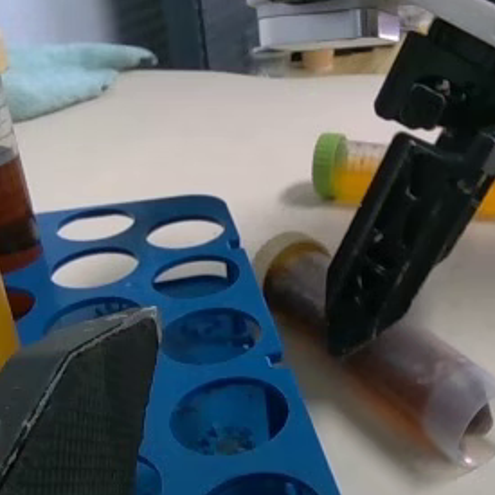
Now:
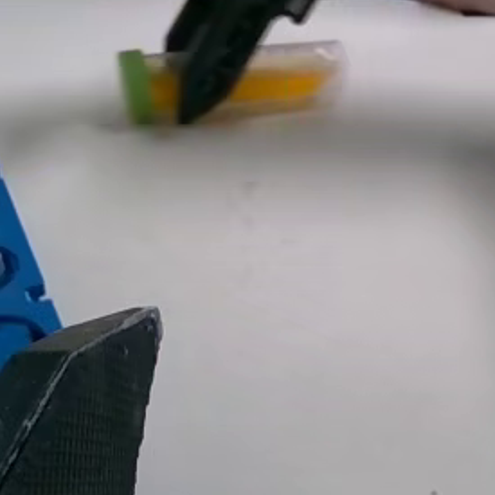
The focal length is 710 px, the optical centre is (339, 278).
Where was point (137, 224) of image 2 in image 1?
hidden
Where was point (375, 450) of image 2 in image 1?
out of view
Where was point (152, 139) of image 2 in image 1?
hidden
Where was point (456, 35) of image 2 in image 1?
out of view
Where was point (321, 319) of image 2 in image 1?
out of view
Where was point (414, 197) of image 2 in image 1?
out of view
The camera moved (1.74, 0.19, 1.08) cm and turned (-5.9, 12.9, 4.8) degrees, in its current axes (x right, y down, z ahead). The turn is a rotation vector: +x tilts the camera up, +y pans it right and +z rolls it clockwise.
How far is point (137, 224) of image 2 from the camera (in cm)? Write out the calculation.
In image 1: hidden, so can't triangulate
Depth by eye ≈ 28.0 cm
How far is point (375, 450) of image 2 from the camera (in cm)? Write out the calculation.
In image 1: out of view, so can't triangulate
Depth by eye ≈ 18.9 cm
